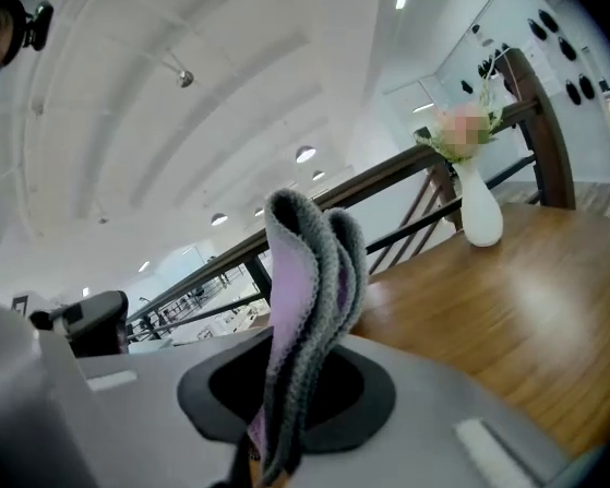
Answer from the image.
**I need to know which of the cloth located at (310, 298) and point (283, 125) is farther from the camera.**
point (283, 125)

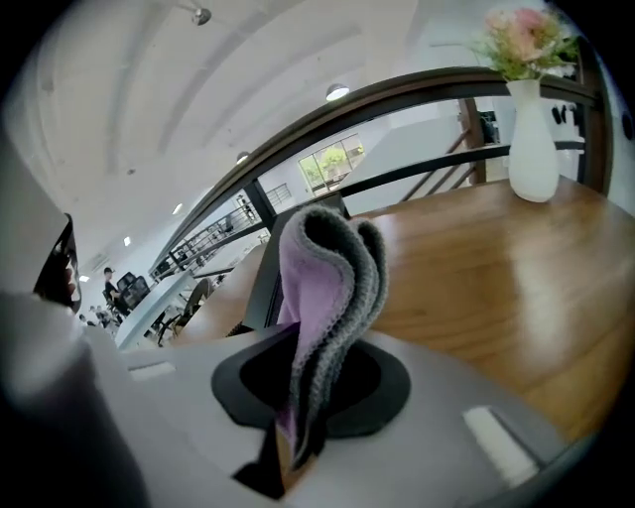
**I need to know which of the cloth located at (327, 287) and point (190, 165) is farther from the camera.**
point (190, 165)

